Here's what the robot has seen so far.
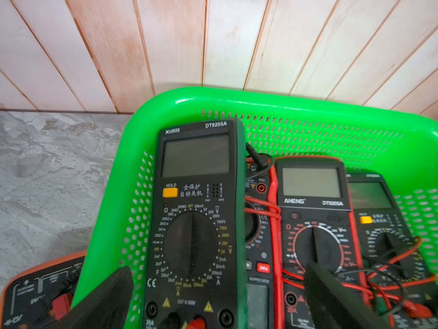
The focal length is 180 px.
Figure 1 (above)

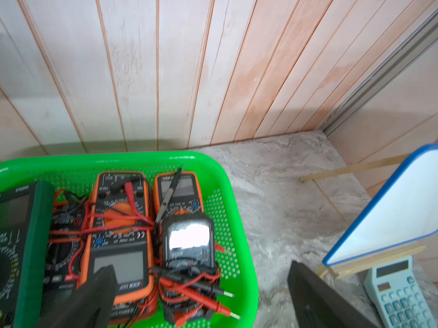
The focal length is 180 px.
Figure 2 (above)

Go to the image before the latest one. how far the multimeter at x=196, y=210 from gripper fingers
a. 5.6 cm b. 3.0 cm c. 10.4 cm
a
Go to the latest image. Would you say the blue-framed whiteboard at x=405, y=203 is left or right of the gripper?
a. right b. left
a
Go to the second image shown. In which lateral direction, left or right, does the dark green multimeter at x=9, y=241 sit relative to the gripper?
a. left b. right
a
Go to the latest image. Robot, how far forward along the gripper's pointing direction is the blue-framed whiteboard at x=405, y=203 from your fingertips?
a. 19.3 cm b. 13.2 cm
b
